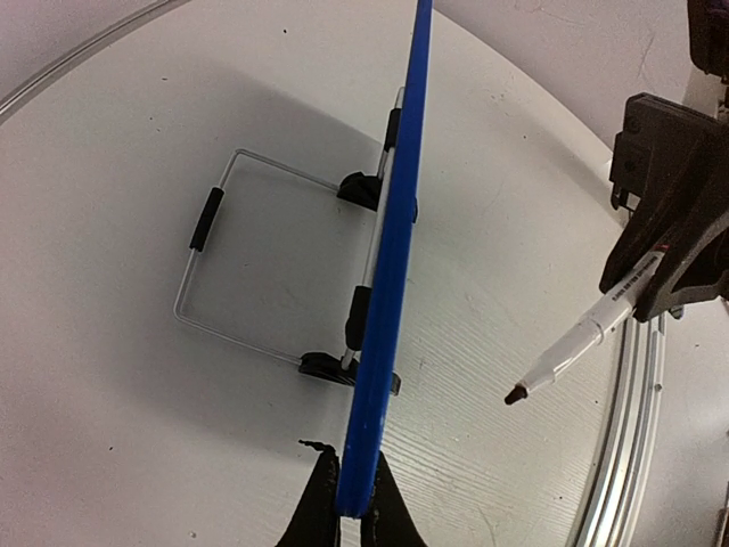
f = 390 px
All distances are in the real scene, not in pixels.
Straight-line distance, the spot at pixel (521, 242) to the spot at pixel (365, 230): 18.6 cm.
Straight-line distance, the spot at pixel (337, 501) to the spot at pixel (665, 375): 56.1 cm.
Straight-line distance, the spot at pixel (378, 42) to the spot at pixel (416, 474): 50.5 cm.
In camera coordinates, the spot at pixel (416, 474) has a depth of 26.8 cm.
